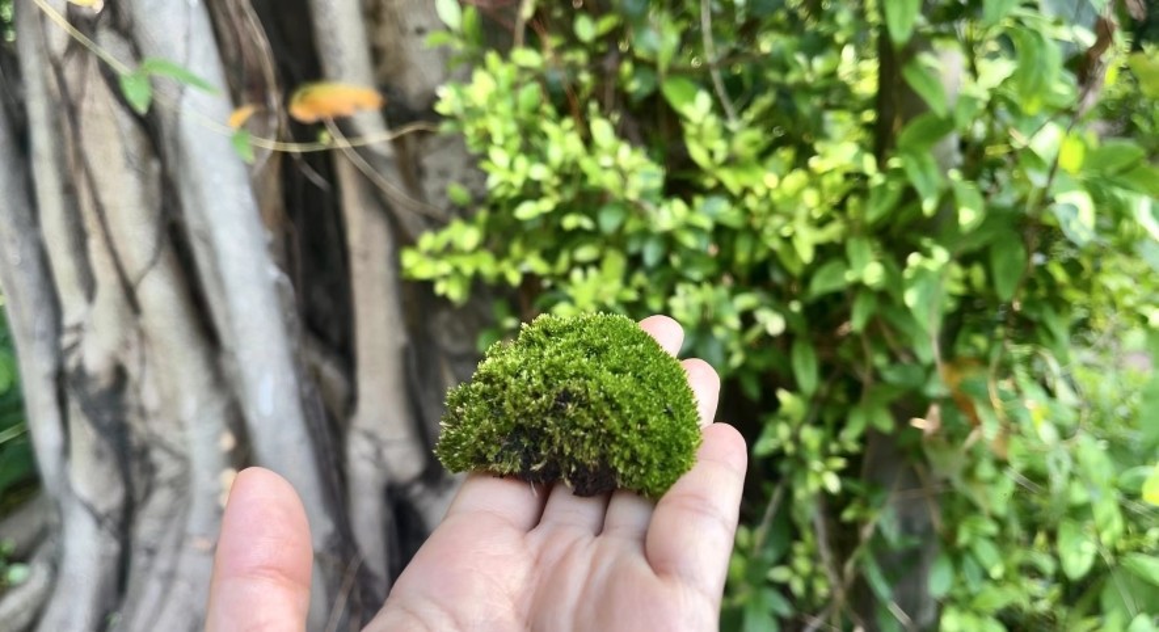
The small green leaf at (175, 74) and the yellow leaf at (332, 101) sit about 3.7 in from each other.
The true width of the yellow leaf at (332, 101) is 0.8 in.
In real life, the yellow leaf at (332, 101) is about 2.0 in long.
